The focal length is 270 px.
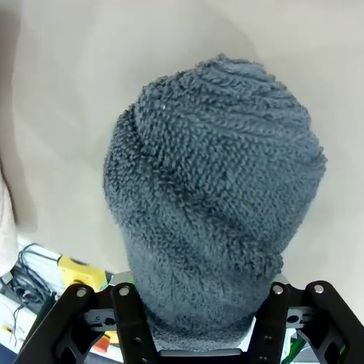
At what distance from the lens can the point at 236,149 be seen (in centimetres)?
7.7

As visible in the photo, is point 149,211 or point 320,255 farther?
point 320,255

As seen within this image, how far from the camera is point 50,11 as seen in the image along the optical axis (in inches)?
4.79

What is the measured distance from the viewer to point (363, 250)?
0.161 m

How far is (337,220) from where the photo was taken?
154 mm

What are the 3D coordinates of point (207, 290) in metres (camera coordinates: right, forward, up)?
(0.008, 0.089, -0.037)

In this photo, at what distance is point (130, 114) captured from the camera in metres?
0.089

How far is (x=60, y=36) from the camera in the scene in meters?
0.129

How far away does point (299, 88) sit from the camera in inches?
4.68

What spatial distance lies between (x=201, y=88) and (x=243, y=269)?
60 mm

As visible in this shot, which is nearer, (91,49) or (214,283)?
(214,283)

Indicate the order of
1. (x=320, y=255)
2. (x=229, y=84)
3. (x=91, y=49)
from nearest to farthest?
(x=229, y=84)
(x=91, y=49)
(x=320, y=255)

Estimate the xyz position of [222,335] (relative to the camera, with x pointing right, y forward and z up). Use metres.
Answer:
(0.016, 0.100, -0.063)

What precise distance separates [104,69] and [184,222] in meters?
0.099

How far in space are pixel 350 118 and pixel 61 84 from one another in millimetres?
161

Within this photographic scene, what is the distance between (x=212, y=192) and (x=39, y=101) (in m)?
0.136

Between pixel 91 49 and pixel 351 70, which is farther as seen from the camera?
pixel 91 49

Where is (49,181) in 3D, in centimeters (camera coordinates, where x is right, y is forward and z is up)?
(-10.0, 19.1, 0.1)

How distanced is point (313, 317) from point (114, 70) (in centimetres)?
15.0

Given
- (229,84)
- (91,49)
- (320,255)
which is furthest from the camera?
(320,255)

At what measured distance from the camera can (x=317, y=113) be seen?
0.123 metres

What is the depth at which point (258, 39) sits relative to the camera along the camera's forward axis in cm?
11.2
